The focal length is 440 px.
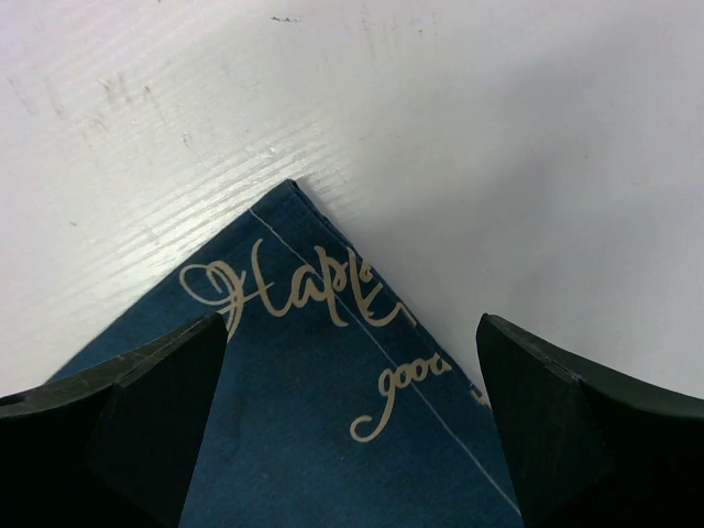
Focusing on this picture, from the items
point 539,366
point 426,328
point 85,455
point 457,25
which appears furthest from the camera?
point 426,328

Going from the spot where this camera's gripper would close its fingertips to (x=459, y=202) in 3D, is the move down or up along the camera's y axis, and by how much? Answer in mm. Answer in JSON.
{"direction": "up", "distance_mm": 42}

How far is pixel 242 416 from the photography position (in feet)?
0.561

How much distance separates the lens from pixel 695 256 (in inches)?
6.16

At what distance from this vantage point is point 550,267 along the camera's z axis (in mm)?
159

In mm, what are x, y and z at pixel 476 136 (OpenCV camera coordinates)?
(45, -44, 151)

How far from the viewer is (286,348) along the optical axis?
0.163 meters

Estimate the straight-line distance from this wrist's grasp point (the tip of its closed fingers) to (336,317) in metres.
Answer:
0.013

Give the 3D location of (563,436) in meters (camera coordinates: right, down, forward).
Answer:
(0.044, 0.035, 0.087)

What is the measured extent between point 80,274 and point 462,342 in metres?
0.147

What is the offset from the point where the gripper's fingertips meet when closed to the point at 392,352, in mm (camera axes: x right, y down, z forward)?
(17, 13, 14)

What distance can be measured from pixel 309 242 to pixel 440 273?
0.049m

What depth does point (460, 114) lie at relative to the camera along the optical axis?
0.490 feet

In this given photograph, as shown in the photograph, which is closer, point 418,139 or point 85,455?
point 85,455

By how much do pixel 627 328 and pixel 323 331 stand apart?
0.115 m

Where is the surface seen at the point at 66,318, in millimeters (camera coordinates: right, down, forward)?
(-110, 22, 167)

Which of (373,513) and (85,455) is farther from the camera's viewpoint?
(373,513)

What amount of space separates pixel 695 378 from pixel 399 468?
120 millimetres

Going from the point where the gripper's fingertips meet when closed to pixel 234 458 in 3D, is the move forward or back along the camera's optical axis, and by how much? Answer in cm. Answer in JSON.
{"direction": "forward", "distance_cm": 2.6}

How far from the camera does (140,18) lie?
0.480 ft

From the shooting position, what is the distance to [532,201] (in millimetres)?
154

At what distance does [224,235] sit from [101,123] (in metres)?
0.059

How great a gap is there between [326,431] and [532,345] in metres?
0.096

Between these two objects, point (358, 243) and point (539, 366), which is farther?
point (358, 243)

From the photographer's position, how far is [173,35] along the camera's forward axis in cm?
14.7

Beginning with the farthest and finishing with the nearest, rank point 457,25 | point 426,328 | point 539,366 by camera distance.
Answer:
1. point 426,328
2. point 457,25
3. point 539,366

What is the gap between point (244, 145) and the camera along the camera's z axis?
15.3cm
